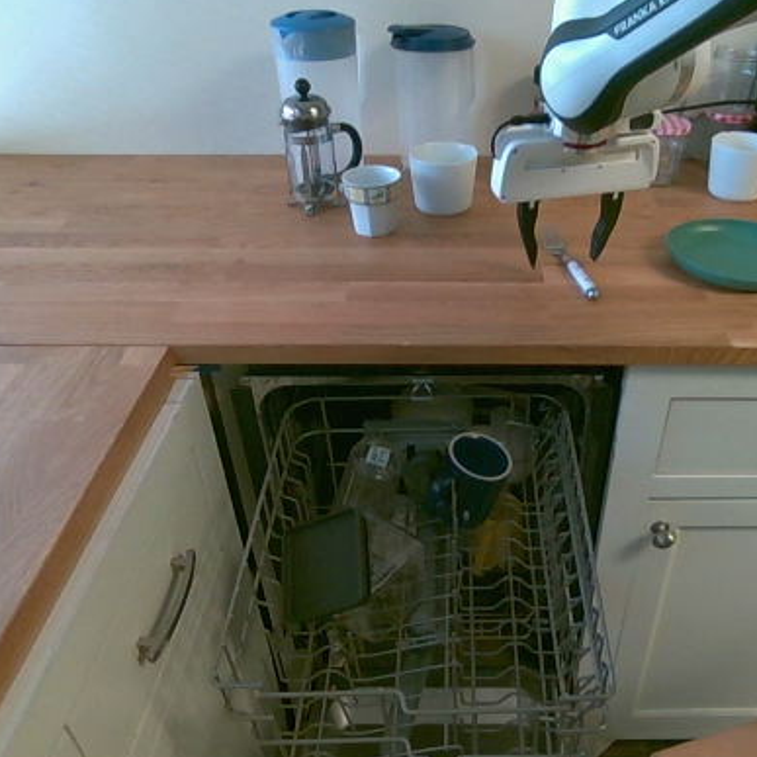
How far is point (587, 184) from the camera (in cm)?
91.3
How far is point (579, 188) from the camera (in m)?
0.914
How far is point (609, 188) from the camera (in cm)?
92.4
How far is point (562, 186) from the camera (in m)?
0.907
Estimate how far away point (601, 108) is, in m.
0.696
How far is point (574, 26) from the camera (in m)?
0.687
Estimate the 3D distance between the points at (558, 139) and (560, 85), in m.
0.166
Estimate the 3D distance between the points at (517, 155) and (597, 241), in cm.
17.4
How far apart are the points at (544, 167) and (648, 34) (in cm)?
26.2
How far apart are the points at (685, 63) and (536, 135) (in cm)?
18.9
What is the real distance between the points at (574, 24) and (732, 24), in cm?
14.8
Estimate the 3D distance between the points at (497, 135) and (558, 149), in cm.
7.1
